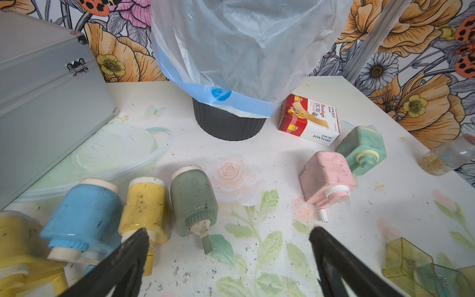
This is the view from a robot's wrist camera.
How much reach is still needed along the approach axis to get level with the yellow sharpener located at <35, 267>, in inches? About 1.5 in
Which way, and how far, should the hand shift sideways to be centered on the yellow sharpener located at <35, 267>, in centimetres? Left by 20.3 cm
